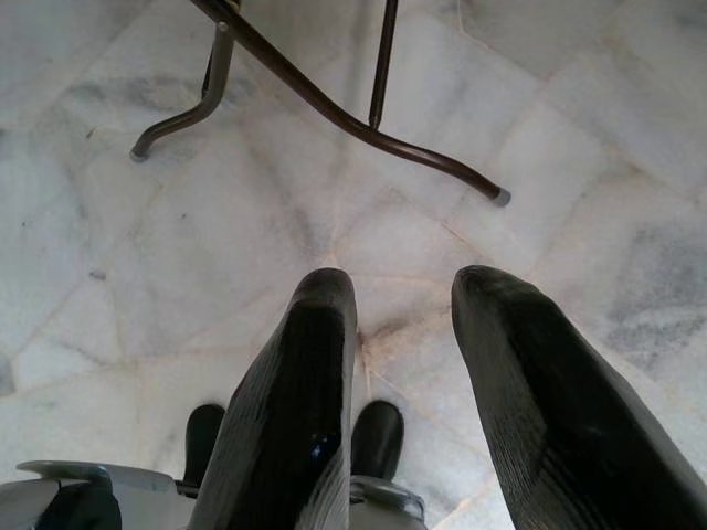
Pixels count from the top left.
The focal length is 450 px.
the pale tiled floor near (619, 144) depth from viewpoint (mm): 693
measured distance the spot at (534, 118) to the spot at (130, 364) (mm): 758
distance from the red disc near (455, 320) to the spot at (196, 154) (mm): Not in frame.
